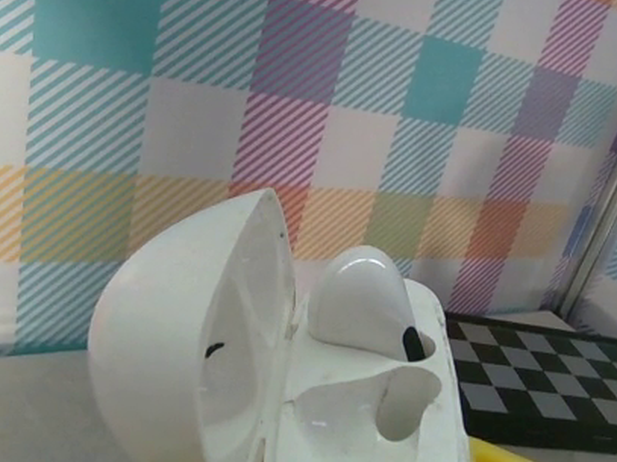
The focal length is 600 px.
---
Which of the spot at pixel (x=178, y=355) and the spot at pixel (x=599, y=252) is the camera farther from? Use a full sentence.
Of the spot at pixel (x=178, y=355) and the spot at pixel (x=599, y=252), the one farther from the camera is the spot at pixel (x=599, y=252).

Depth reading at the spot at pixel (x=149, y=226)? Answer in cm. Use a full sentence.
The distance between the lens and the spot at pixel (x=149, y=226) is 56.9cm.

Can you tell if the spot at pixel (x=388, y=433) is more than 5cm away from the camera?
Yep.

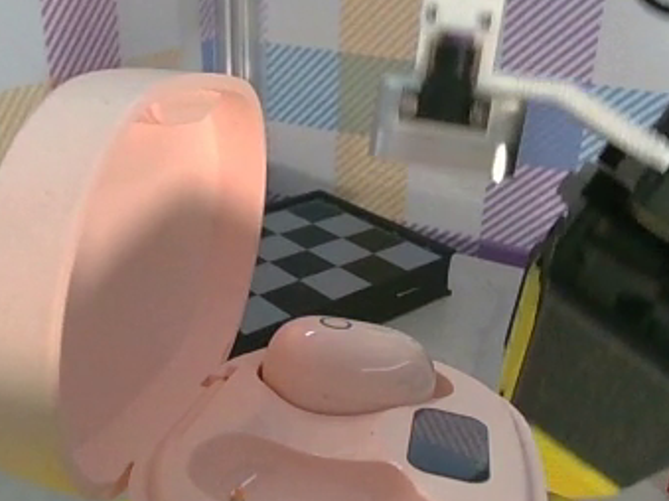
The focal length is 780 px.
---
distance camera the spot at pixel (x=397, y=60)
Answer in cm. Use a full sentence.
From the lens, the spot at pixel (x=397, y=60) is about 80.2cm away.

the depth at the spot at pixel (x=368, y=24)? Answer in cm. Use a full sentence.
The picture puts the spot at pixel (x=368, y=24) at a depth of 80.4cm.

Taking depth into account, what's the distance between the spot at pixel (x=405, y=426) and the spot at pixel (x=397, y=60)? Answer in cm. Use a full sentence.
distance from the spot at pixel (x=405, y=426) to the spot at pixel (x=397, y=60) is roughly 75.4cm

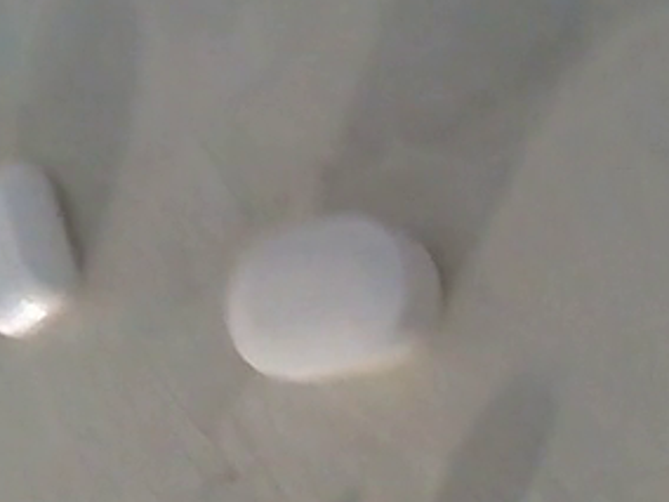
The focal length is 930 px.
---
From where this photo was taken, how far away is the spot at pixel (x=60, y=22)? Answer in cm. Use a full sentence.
In camera coordinates, the spot at pixel (x=60, y=22) has a depth of 36.5cm.

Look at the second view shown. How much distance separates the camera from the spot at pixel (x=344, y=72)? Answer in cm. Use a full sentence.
The distance from the camera to the spot at pixel (x=344, y=72) comes out to 83.5cm.

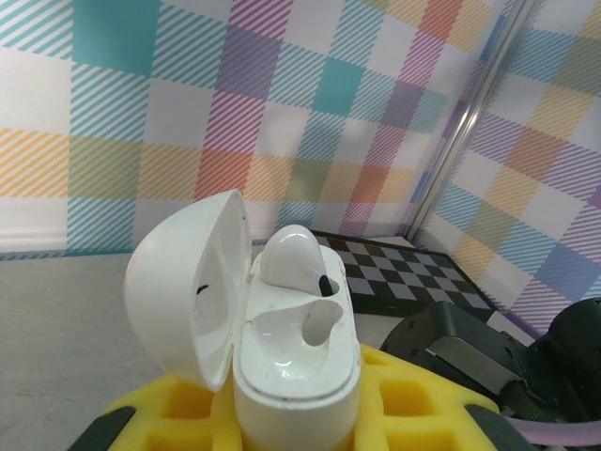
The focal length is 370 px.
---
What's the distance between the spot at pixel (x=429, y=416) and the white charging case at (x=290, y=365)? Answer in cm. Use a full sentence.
The spot at pixel (x=429, y=416) and the white charging case at (x=290, y=365) sit about 2.4cm from each other.

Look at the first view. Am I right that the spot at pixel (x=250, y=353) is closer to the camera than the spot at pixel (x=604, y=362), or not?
Yep.

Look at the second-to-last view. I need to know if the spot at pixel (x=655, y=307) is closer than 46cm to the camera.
Yep.

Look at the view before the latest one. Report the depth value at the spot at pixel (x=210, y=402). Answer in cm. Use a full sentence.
The estimated depth of the spot at pixel (x=210, y=402) from the camera is 29.4cm.

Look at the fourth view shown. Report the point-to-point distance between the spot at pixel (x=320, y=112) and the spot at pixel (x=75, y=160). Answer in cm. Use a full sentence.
The estimated distance from the spot at pixel (x=75, y=160) to the spot at pixel (x=320, y=112) is 38.6cm.

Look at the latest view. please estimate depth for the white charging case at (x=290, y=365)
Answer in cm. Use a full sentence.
The distance from the camera to the white charging case at (x=290, y=365) is 5.7cm.

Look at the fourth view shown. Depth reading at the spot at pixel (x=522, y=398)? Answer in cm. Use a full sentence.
The distance from the camera to the spot at pixel (x=522, y=398) comes out to 19.1cm.

